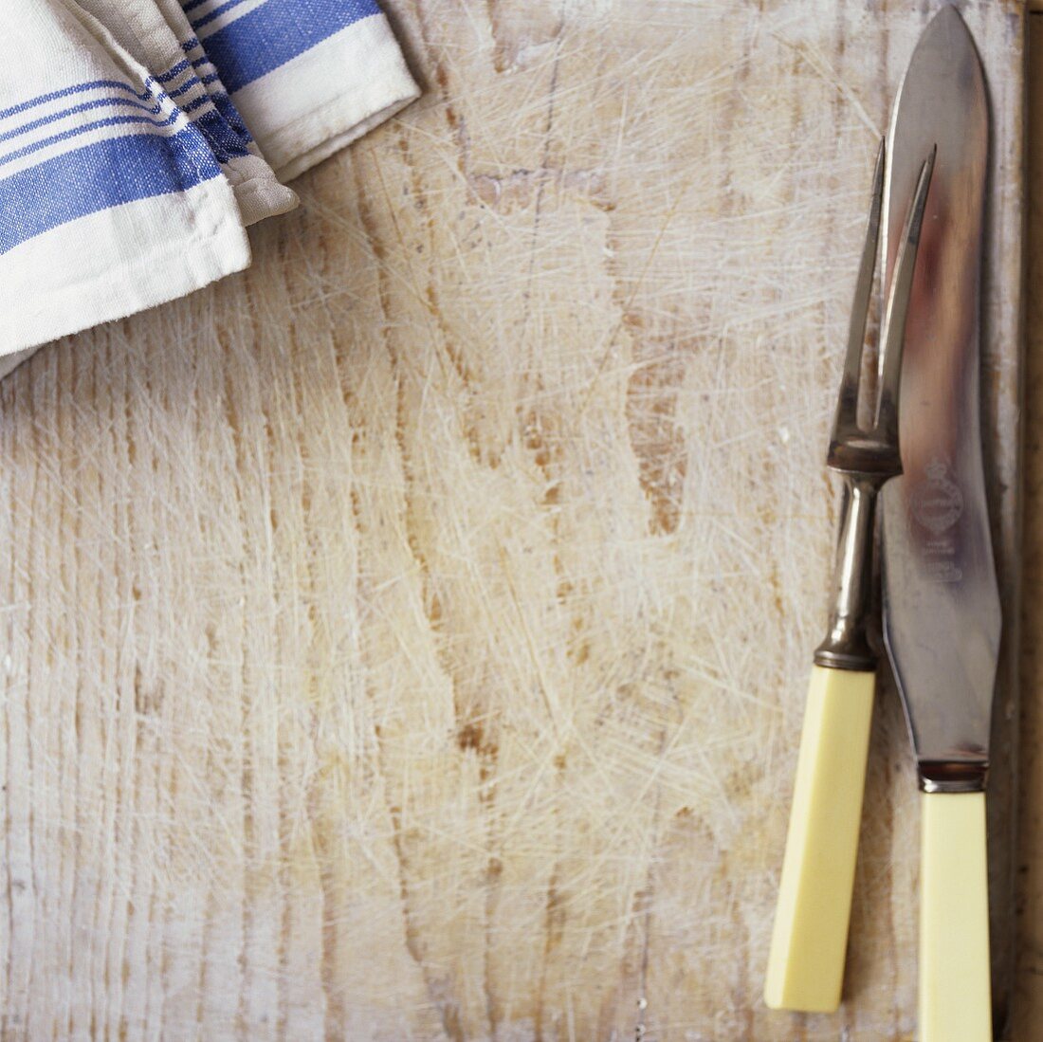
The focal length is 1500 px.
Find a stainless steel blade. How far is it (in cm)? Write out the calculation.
Pixel: (944, 420)
Edges: (944, 13), (944, 790)
Size in the image = 790 - 13 = 777 px
Actual size: about 23.6 cm
Depth = focal length * actual size / size in the image = 1500 * 23.6 / 777 = 45.6 cm
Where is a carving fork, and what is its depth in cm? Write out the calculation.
Pixel: (840, 655)
Edges: (802, 1006), (884, 148)
Size in the image = sqrt((884 - 802)^2 + (1006 - 148)^2) = 862 px
Actual size: about 25.7 cm
Depth = focal length * actual size / size in the image = 1500 * 25.7 / 862 = 44.7 cm
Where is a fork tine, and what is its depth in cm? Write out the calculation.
Pixel: (859, 313)
Edges: (838, 440), (883, 139)
Size in the image = sqrt((883 - 838)^2 + (440 - 139)^2) = 304 px
Actual size: about 9.2 cm
Depth = focal length * actual size / size in the image = 1500 * 9.2 / 304 = 45.4 cm
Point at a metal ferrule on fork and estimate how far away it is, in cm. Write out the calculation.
Pixel: (852, 583)
Edges: (844, 668), (861, 481)
Size in the image = sqrt((861 - 844)^2 + (668 - 481)^2) = 188 px
Actual size: about 5.6 cm
Depth = focal length * actual size / size in the image = 1500 * 5.6 / 188 = 44.7 cm
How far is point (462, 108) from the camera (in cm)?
47.4
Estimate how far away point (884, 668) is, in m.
0.464
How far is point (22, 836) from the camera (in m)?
0.470
